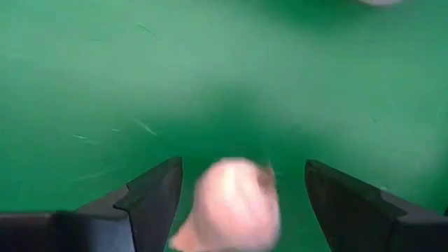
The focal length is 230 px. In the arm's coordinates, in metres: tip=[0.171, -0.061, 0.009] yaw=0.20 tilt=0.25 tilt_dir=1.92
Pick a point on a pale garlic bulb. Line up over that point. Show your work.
Pale garlic bulb: at (235, 210)
Spot straight below the gripper: (245, 157)
Offset right in the image: about -0.005 m
Offset up in the image: about -0.016 m
Image right, in the arm's axes = (cos(yaw), sin(yaw)) = (cos(0.20), sin(0.20)) = (0.980, 0.199)
Image up, in the arm's axes = (-sin(yaw), cos(yaw)) = (-0.199, 0.980)
Move = offset right * image right + offset up * image up = -0.005 * (0.980, 0.199) + (-0.016) * (-0.199, 0.980) = (-0.002, -0.017) m
Target = tip + move = (0.171, -0.061) + (-0.002, -0.017) = (0.169, -0.078) m
Distance to move = sqrt((-0.002)^2 + (-0.017)^2) = 0.017 m
Already lined up (within 0.02 m)? 0.017 < 0.02, so yes
